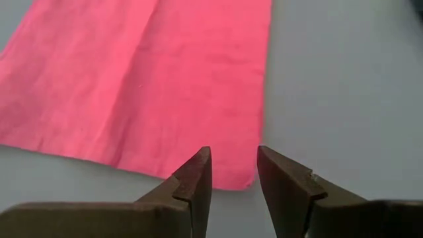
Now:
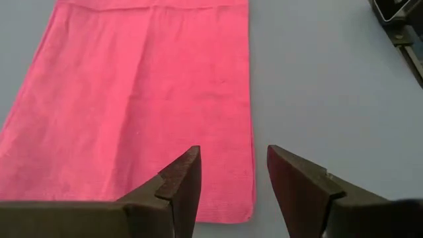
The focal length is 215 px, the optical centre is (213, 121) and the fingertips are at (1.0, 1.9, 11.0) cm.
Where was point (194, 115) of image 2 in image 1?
[203, 76]
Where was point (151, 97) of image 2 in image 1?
[160, 52]
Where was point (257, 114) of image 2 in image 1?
[270, 84]
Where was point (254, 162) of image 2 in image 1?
[261, 131]
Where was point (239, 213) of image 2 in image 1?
[239, 180]
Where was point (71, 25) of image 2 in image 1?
out of view
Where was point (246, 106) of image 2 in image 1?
[260, 74]
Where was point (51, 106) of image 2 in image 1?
[50, 45]
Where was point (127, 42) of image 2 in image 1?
out of view
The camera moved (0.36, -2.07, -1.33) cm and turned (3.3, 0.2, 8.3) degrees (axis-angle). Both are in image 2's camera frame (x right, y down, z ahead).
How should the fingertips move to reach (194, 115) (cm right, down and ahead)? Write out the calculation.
Same point in image 1: (203, 76)
Lens distortion: small
With the camera's turn undone = (203, 76) rotated by (-3.3, -0.2, -8.3) degrees = (197, 91)
Disparity in y = 91 - 115 = -24 px
Pixels from centre = 91 - 121 = -30 px
Depth = (focal length * move down - pixels from centre * move ahead) / disparity = (215 * (-2.07) - (-30) * (-1.33)) / (-24) = (-445.05 - 39.9) / (-24) = -484.95 / (-24) = 20.2 cm
Right of the camera = (x - centre x) * depth / focal length = (194 - 213) * 20.2 / 215 = -1.8 cm
Down from the camera = (y - centre y) * depth / focal length = (115 - 121) * 20.2 / 215 = -0.6 cm
From the fingertips = (right, down, depth) - fingertips = (-1.8, -0.6, 20.2) - (1.0, 1.9, 11.0) = (-2.8, -2.5, 9.2) cm
Between the fingers? no
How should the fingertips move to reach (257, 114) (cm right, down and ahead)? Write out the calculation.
Same point in image 1: (270, 84)
Lens distortion: small
With the camera's turn undone = (270, 84) rotated by (-3.3, -0.2, -8.3) degrees = (264, 89)
Disparity in y = 89 - 114 = -25 px
Pixels from centre = 89 - 121 = -32 px
Depth = (focal length * move down - pixels from centre * move ahead) / disparity = (215 * (-2.07) - (-32) * (-1.33)) / (-25) = (-445.05 - 42.56) / (-25) = -487.61 / (-25) = 19.5 cm
Right of the camera = (x - centre x) * depth / focal length = (257 - 213) * 19.5 / 215 = 4.0 cm
Down from the camera = (y - centre y) * depth / focal length = (114 - 121) * 19.5 / 215 = -0.6 cm
From the fingertips = (right, down, depth) - fingertips = (4.0, -0.6, 19.5) - (1.0, 1.9, 11.0) = (3.0, -2.5, 8.5) cm
Between the fingers? no
